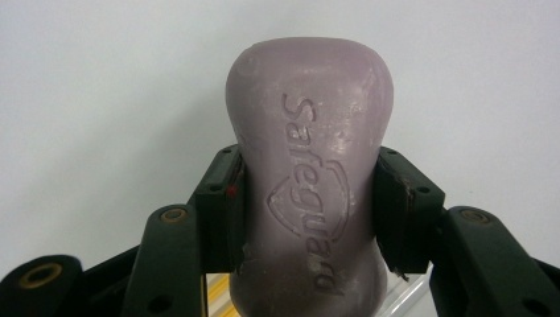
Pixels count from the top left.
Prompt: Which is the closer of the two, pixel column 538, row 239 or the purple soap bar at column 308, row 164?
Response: purple soap bar at column 308, row 164

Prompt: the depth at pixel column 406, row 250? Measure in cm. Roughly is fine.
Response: 7

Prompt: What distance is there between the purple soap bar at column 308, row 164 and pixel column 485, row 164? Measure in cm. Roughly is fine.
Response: 19

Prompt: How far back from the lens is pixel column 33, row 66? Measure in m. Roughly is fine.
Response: 0.21

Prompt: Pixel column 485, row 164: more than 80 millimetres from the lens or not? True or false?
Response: True.

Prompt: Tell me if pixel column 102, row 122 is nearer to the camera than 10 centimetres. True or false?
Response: False.

